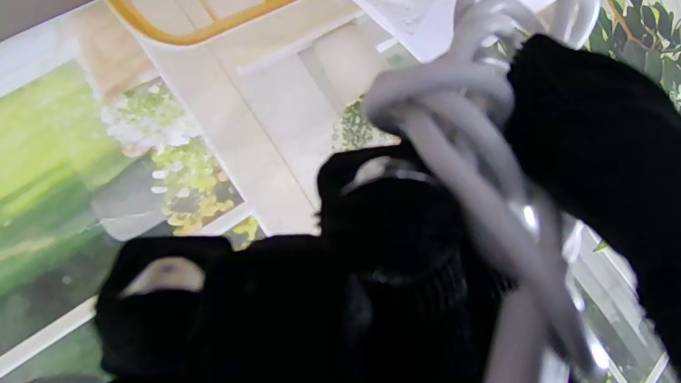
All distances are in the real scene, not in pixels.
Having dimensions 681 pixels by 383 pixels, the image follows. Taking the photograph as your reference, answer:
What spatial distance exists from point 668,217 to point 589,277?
53.5 cm

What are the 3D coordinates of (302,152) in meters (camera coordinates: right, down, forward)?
(-0.033, -0.036, 0.446)

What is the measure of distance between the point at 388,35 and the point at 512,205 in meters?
0.428

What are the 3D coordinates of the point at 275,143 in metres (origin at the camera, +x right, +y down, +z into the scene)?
(-0.056, -0.043, 0.438)

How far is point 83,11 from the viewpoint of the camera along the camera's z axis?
41.1 cm

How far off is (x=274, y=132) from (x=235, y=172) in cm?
4.9

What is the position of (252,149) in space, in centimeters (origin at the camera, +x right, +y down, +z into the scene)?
(-7.5, -3.7, 43.2)

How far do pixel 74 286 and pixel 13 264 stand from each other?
45 millimetres

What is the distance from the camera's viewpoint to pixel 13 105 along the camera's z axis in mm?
394

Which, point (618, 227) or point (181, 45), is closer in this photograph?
point (618, 227)

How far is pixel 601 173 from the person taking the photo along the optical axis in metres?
0.071

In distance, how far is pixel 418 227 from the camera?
3.11 inches

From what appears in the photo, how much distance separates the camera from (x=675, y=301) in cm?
6.0

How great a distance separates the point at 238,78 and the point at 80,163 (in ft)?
0.468

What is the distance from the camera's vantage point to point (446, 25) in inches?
19.60

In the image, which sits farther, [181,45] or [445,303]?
[181,45]

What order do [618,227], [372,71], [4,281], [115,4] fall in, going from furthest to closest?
[372,71]
[115,4]
[4,281]
[618,227]

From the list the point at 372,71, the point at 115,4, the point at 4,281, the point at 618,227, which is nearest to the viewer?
the point at 618,227

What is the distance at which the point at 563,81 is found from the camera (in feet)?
0.263

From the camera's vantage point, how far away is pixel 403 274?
80 mm

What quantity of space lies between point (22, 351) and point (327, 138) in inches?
11.01

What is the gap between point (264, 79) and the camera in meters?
0.441

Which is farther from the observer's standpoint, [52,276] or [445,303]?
[52,276]
